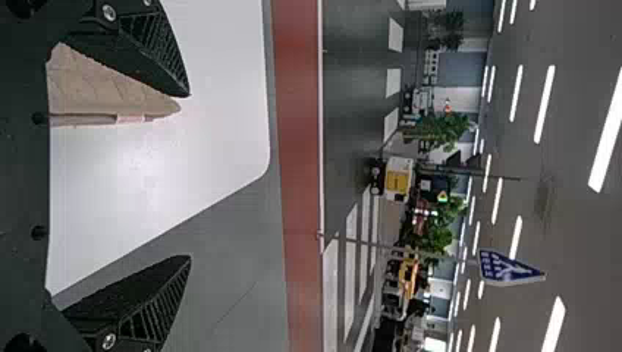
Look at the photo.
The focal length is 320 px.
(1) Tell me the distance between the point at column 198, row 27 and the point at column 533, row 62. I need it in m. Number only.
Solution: 7.77
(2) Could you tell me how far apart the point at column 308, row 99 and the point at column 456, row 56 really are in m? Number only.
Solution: 12.64
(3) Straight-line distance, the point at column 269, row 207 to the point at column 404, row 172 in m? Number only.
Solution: 3.54
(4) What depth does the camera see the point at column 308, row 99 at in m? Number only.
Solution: 2.88
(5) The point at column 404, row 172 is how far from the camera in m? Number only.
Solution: 5.32
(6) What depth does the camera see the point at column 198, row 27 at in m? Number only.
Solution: 0.40
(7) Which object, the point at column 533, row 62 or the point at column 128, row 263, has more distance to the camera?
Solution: point at column 533, row 62
